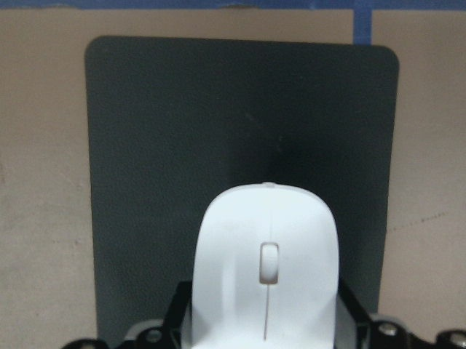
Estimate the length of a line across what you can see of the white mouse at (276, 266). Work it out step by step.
Actual size ≈ 5.8 cm
Endpoints: (194, 266), (338, 266)
Size in the image = 338 − 194 = 144 px
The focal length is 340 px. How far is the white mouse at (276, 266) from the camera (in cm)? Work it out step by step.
Distance = focal length × actual size ÷ size in the image = 340 × 5.8 ÷ 144 = 13.7 cm
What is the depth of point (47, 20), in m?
0.168
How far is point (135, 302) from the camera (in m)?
0.193
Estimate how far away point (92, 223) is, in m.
0.184
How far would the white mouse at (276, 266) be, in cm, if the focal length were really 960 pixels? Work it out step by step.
Distance = focal length × actual size ÷ size in the image = 960 × 5.8 ÷ 144 = 38.7 cm
